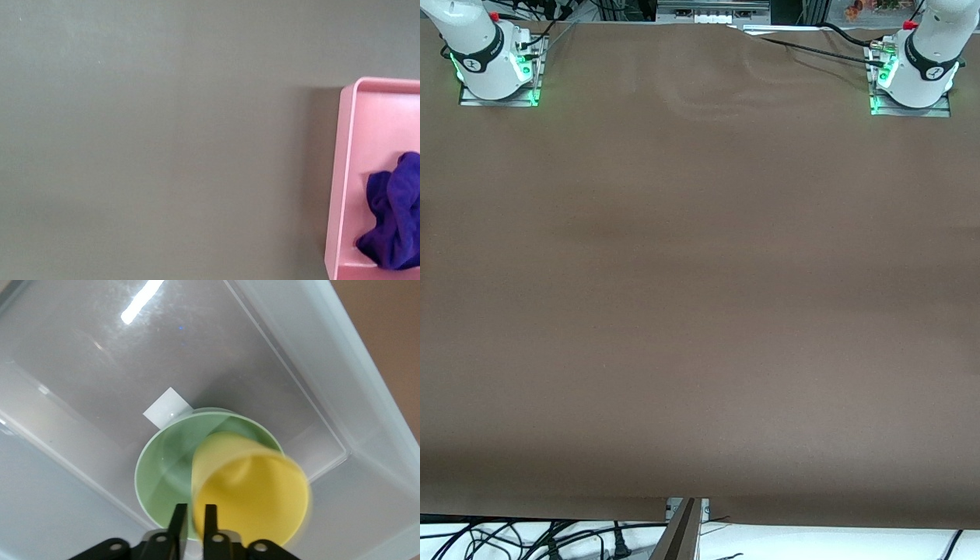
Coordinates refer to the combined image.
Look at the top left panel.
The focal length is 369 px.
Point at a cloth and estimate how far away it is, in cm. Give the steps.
Location: (399, 212)
Edges: (392, 170), (394, 270)
Span in the image = √((394 − 392)² + (270 − 170)²) = 100 px
Actual span ≈ 15.4 cm
Depth = focal length × actual span / span in the image = 369 × 15.4 / 100 = 56.8 cm
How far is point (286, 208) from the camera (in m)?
0.613
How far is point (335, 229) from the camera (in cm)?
54.6
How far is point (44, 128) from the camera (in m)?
0.583
